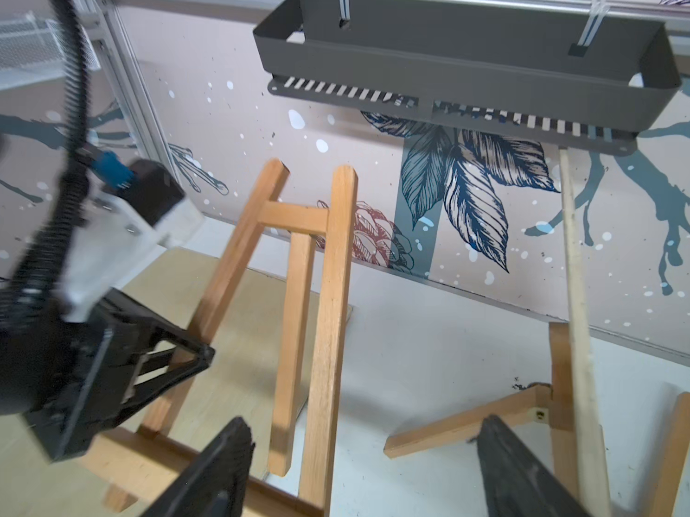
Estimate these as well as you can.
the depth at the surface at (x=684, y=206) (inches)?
15.6 inches
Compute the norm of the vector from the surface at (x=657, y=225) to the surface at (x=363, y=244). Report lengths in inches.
18.9 inches
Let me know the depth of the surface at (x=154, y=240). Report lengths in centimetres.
20.1 centimetres
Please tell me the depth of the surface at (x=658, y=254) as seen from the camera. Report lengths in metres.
0.443 metres
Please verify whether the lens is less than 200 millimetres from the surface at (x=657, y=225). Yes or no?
No
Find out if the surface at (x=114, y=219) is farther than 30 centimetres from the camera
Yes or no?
No
